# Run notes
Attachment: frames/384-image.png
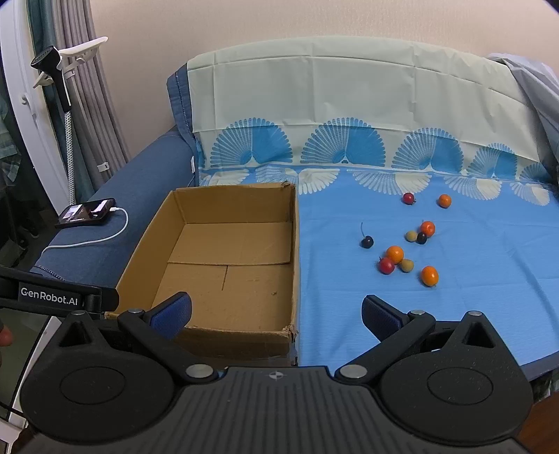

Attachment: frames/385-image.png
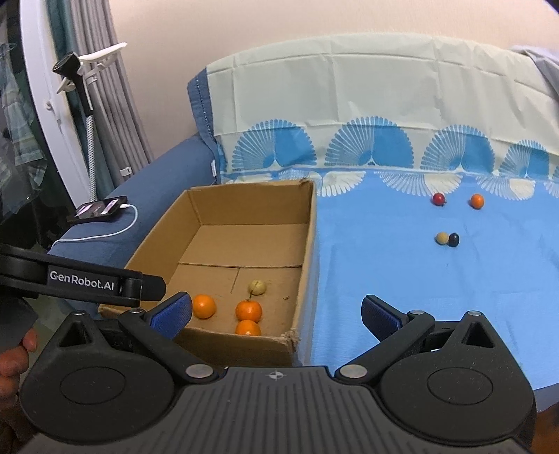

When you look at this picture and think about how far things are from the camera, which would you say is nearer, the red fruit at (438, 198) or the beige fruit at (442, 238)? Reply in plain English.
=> The closer one is the beige fruit.
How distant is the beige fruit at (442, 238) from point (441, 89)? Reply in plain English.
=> They're about 46.6 centimeters apart.
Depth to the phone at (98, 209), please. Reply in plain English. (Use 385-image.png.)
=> Approximately 47.2 centimeters.
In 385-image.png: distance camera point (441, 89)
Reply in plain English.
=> 56.6 centimeters.
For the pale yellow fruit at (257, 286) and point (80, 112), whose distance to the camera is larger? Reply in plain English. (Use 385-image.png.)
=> Probably point (80, 112).
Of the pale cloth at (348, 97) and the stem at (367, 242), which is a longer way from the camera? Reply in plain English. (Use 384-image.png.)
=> The farther one is the pale cloth.
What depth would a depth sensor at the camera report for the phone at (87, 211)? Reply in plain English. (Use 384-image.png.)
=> That's 45.6 centimeters.
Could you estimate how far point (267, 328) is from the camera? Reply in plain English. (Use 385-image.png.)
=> It's about 36.5 centimeters away.
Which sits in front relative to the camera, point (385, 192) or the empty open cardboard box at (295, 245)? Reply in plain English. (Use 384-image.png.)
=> The empty open cardboard box at (295, 245), I think.
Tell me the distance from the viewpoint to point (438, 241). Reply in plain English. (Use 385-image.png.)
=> 46.6 centimeters, roughly.
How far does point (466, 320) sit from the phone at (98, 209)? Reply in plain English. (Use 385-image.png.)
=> About 61.2 centimeters.
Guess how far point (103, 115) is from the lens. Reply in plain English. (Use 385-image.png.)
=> The camera is 73.1 centimeters from point (103, 115).
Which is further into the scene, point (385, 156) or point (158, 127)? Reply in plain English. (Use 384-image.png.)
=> It would be point (158, 127).
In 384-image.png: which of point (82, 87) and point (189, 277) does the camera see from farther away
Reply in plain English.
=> My answer is point (82, 87).
